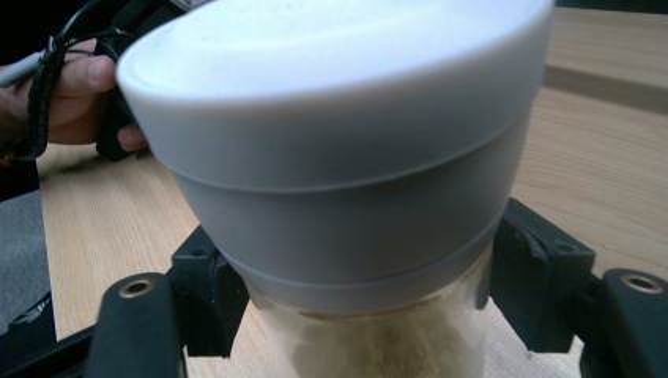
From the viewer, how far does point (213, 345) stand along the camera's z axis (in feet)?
0.247

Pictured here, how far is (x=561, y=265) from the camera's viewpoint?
66 mm

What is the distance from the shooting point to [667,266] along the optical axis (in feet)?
0.457

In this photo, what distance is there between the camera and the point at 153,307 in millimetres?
59

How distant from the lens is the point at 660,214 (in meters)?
0.157

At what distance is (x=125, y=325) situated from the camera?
0.183 ft

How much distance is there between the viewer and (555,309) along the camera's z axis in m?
0.070

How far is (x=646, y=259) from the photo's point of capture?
0.471 feet
